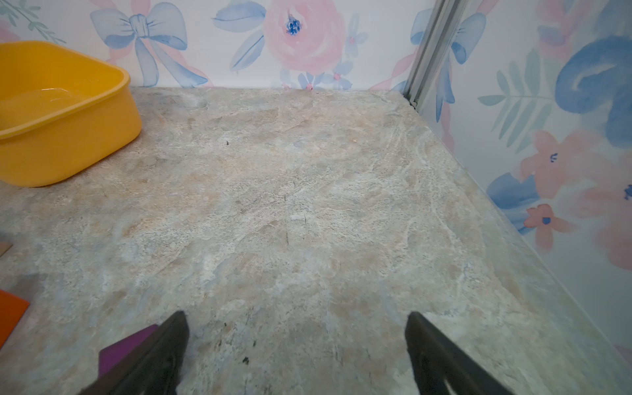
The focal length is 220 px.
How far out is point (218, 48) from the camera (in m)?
0.368

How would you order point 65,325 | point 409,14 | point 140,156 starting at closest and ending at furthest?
point 65,325
point 140,156
point 409,14

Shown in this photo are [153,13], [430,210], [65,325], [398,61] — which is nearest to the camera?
[65,325]

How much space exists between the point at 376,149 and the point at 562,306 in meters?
0.237

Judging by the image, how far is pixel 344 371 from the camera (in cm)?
15.4

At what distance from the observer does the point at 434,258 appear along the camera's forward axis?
216 mm

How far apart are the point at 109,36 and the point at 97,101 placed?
7.46 inches

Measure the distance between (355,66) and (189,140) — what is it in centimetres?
31.0

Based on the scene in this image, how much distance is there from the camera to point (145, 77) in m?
0.382

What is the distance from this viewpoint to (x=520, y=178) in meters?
0.277

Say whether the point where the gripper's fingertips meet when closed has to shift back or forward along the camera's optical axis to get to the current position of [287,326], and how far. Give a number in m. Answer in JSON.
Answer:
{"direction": "forward", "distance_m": 0.074}

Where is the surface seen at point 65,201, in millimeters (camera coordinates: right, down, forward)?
(-244, 4, 229)

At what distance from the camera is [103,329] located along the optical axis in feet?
0.526

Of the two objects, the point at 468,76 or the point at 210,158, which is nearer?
the point at 210,158

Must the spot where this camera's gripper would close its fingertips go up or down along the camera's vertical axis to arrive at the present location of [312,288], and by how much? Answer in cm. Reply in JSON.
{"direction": "down", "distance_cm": 2.2}

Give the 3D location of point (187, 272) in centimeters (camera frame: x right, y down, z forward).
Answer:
(-9.8, 6.0, 19.2)

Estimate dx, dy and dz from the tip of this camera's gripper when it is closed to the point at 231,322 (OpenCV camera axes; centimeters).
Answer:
(-5.4, 3.8, 7.4)

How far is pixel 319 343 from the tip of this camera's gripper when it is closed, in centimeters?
8.6

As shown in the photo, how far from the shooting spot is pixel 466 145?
1.158 ft

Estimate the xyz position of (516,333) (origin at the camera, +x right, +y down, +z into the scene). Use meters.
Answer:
(0.172, 0.101, 0.177)

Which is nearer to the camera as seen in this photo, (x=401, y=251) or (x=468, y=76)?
(x=401, y=251)

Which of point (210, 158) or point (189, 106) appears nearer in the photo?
point (210, 158)

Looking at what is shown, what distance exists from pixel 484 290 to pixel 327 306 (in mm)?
143

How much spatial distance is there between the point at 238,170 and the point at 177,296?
0.146 meters

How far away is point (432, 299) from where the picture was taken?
0.624ft

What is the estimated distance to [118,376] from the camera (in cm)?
6.6

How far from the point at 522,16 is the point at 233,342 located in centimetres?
45.6
